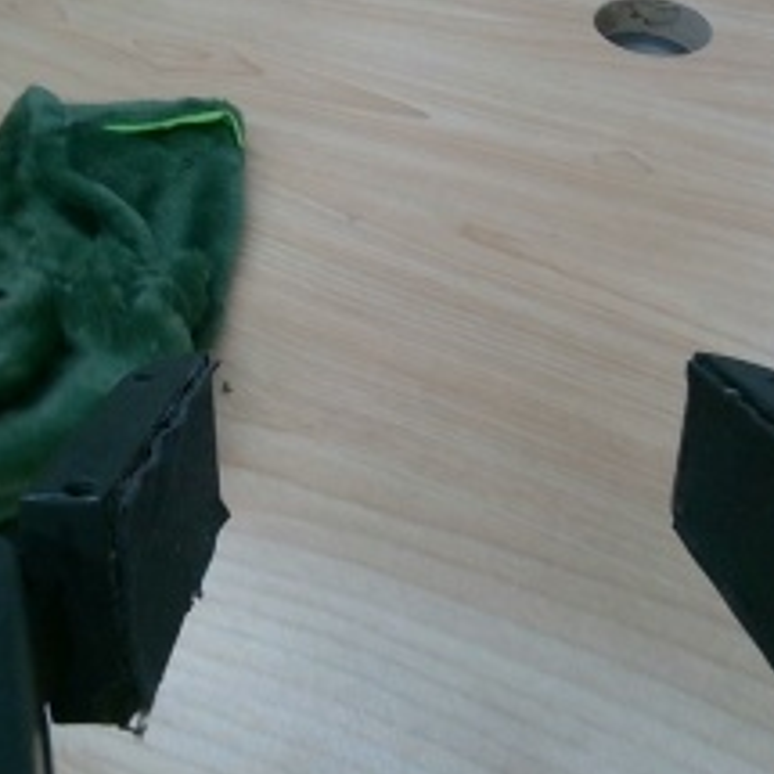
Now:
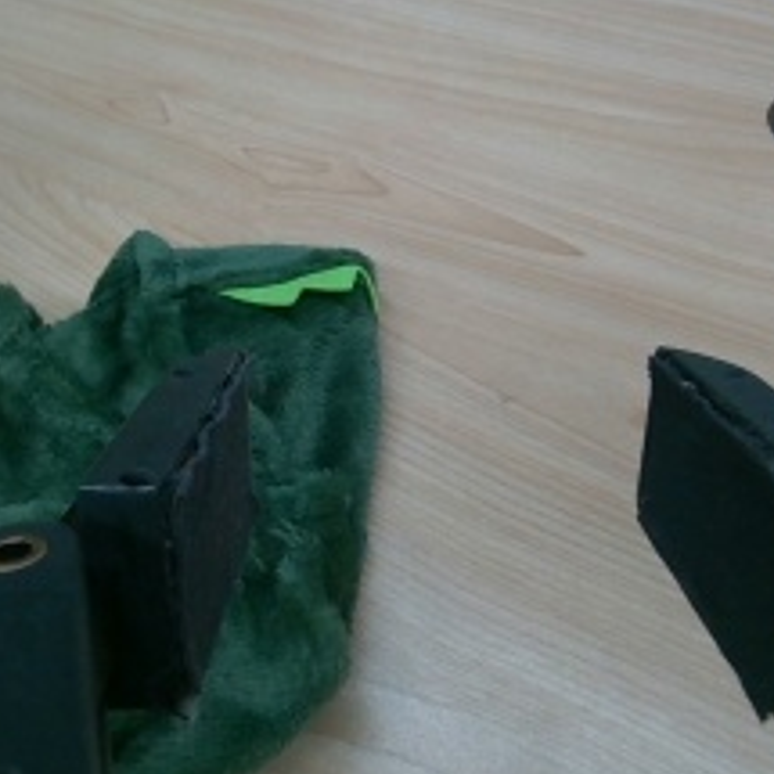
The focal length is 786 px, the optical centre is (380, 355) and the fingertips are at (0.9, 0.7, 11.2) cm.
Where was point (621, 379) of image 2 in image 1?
[452, 204]
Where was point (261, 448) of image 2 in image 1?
[134, 239]
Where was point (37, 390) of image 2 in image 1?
out of view
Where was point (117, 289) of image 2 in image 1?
[11, 139]
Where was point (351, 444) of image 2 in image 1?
[213, 239]
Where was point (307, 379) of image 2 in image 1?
[176, 190]
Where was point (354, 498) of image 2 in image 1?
[213, 276]
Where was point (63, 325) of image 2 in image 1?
out of view
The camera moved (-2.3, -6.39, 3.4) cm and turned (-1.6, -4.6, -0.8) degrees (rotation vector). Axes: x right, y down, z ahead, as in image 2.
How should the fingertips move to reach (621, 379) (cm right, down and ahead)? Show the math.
Match in image 1: (452, 204)
Lens distortion: small
Corrected for the turn = (452, 204) rotated by (1.6, 4.6, 0.8) degrees = (519, 181)
Disparity in y = 181 - 379 = -198 px
Pixels from centre = 181 - 355 = -174 px
Depth = (focal length * move down - pixels from centre * move ahead) / disparity = (786 * (-6.39) - (-174) * 3.4) / (-198) = (-5022.54 - (-591.6)) / (-198) = -4430.94 / (-198) = 22.4 cm
Right of the camera = (x - centre x) * depth / focal length = (621 - 380) * 22.4 / 786 = 6.9 cm
Down from the camera = (y - centre y) * depth / focal length = (379 - 355) * 22.4 / 786 = 0.7 cm
Offset = (right, down, depth) - fingertips = (6.9, 0.7, 22.4) - (0.9, 0.7, 11.2) = (6.0, 0.0, 11.2) cm
Would the fingertips close on that exact spot? no
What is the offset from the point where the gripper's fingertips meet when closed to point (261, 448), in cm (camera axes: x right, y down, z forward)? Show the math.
Match in image 1: (134, 239)
Lens distortion: small
Corrected for the turn = (134, 239) rotated by (1.6, 4.6, 0.8) degrees = (203, 216)
Disparity in y = 216 - 448 = -232 px
Pixels from centre = 216 - 355 = -139 px
Depth = (focal length * move down - pixels from centre * move ahead) / disparity = (786 * (-6.39) - (-139) * 3.4) / (-232) = (-5022.54 - (-472.6)) / (-232) = -4549.94 / (-232) = 19.6 cm
Right of the camera = (x - centre x) * depth / focal length = (261 - 380) * 19.6 / 786 = -3.0 cm
Down from the camera = (y - centre y) * depth / focal length = (448 - 355) * 19.6 / 786 = 2.3 cm
Offset = (right, down, depth) - fingertips = (-3.0, 2.3, 19.6) - (0.9, 0.7, 11.2) = (-3.9, 1.6, 8.4) cm
Would the fingertips close on that exact spot? no
